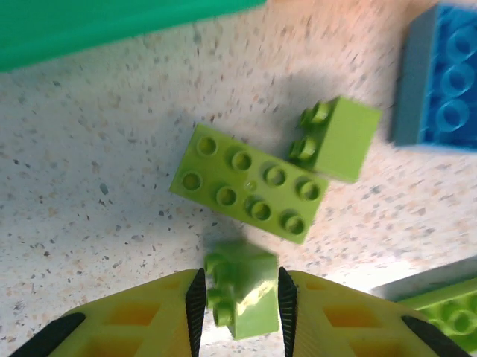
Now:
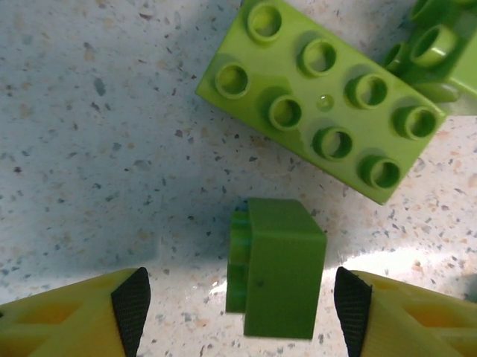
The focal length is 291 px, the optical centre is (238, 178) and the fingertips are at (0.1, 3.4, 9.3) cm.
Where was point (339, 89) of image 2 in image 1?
[258, 177]
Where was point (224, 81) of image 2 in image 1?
[186, 183]
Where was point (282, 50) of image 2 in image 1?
[219, 160]
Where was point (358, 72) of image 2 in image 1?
[268, 165]
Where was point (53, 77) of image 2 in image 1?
[71, 187]
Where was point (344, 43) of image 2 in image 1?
[256, 149]
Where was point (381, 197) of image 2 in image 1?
[298, 240]
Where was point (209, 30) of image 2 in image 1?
[175, 144]
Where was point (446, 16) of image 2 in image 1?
[314, 128]
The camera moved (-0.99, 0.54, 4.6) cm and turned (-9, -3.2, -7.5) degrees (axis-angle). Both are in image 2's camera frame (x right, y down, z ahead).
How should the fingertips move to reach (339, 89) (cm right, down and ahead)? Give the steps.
In image 1: (258, 177)
Lens distortion: small
With the camera's turn undone = (258, 177) rotated by (9, 3.2, 7.5) degrees = (278, 135)
Disparity in x = 278 - 339 = -61 px
Pixels from centre = 278 - 238 = 40 px
Depth = (focal length * move right - pixels from centre * move ahead) / disparity = (291 * (-0.99) - 40 * 4.6) / (-61) = (-288.09 - 184) / (-61) = -472.09 / (-61) = 7.7 cm
Right of the camera = (x - centre x) * depth / focal length = (339 - 238) * 7.7 / 291 = 2.7 cm
Down from the camera = (y - centre y) * depth / focal length = (89 - 178) * 7.7 / 291 = -2.4 cm
Offset = (right, down, depth) - fingertips = (2.7, -2.4, 7.7) - (0.1, 3.4, 9.3) = (2.6, -5.8, -1.6) cm
Is that point where the fingertips would close? no
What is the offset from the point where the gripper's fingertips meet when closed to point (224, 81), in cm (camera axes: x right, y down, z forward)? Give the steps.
In image 1: (186, 183)
Lens distortion: small
With the camera's turn undone = (186, 183) rotated by (9, 3.2, 7.5) degrees = (205, 131)
Disparity in y = 131 - 81 = 50 px
Pixels from centre = 131 - 178 = -47 px
Depth = (focal length * move down - pixels from centre * move ahead) / disparity = (291 * 0.54 - (-47) * 4.6) / 50 = (157.14 - (-216.2)) / 50 = 373.34 / 50 = 7.5 cm
Right of the camera = (x - centre x) * depth / focal length = (224 - 238) * 7.5 / 291 = -0.4 cm
Down from the camera = (y - centre y) * depth / focal length = (81 - 178) * 7.5 / 291 = -2.5 cm
Offset = (right, down, depth) - fingertips = (-0.4, -2.5, 7.5) - (0.1, 3.4, 9.3) = (-0.5, -5.9, -1.8) cm
Is that point where the fingertips would close? no
